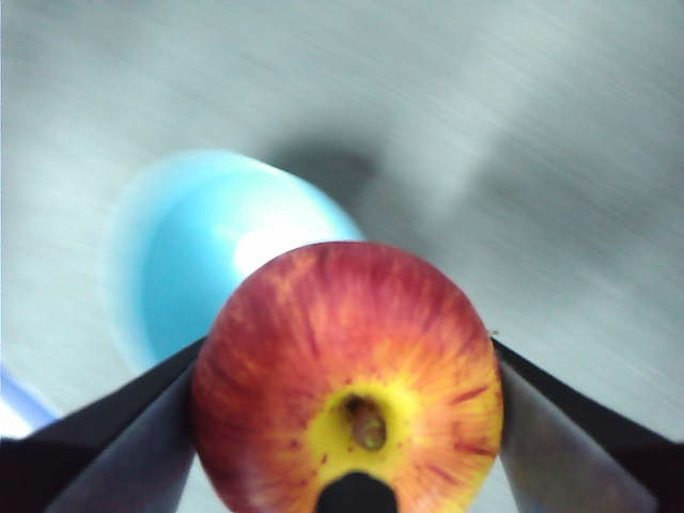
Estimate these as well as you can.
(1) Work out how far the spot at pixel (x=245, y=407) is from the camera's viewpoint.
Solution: 3.6 in
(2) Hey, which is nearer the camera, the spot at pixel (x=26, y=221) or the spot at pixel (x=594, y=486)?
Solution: the spot at pixel (x=594, y=486)
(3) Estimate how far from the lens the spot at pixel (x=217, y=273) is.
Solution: 10.3 in
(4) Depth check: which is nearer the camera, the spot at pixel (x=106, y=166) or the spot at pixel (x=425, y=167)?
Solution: the spot at pixel (x=425, y=167)
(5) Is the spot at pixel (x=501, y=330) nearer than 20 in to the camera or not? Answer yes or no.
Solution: yes
